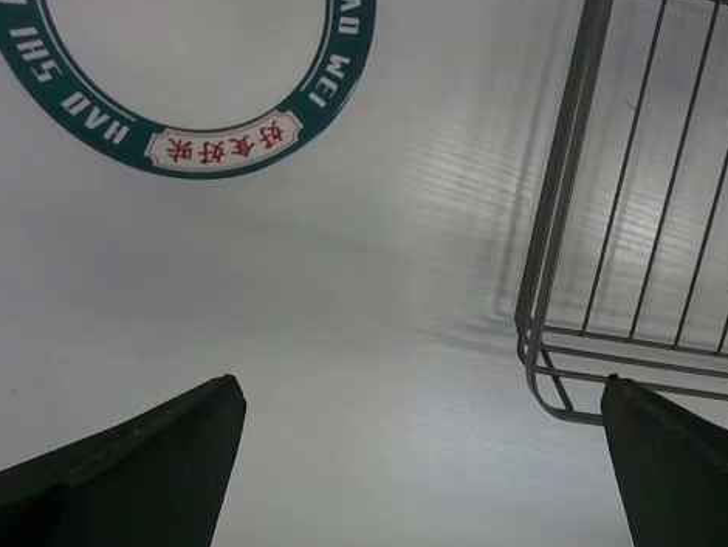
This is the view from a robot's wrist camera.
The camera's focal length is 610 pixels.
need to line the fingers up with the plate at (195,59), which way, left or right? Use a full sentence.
In the photo, the plate at (195,59) is found to the left of the gripper.
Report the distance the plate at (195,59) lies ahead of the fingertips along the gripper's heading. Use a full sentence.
Projected onto the approach axis, the distance from the fingertips to the plate at (195,59) comes to 213 millimetres.
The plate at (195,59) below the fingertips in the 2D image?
No.
